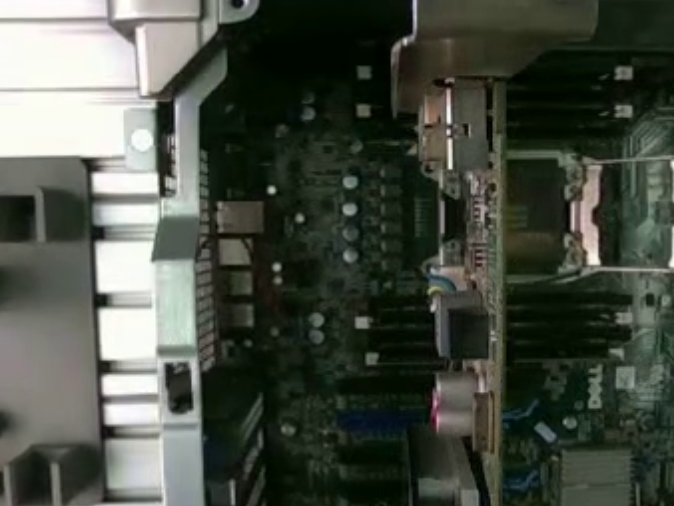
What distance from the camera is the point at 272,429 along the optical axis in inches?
17.98

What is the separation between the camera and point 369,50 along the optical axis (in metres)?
0.435

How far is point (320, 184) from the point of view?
0.451m

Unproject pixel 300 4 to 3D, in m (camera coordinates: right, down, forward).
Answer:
(-0.014, -0.099, 0.322)

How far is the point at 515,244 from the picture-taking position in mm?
446

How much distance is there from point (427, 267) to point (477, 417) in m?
0.310

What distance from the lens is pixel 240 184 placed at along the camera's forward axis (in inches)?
17.75

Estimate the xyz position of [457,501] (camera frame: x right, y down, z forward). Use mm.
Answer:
(21, 42, 130)

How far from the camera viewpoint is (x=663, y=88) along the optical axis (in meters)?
0.440

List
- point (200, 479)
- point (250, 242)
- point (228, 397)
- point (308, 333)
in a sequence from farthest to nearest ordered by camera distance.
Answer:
1. point (308, 333)
2. point (250, 242)
3. point (228, 397)
4. point (200, 479)

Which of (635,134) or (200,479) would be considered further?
(635,134)

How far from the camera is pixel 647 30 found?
0.390 metres

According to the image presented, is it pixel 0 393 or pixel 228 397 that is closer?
pixel 228 397

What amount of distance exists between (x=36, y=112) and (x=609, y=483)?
1.307 feet

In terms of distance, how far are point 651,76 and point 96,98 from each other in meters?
0.317

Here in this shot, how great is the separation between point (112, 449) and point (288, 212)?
181mm

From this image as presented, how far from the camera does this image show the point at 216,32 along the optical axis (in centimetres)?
30.5

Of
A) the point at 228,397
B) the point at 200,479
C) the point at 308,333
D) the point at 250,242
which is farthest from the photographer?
the point at 308,333

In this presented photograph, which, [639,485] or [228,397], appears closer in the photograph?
[228,397]

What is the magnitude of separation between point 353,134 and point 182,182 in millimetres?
154

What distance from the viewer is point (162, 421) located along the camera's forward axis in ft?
1.005

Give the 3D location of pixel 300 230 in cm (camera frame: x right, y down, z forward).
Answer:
(-2.0, -1.3, 45.2)

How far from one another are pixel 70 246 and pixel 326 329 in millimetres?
158
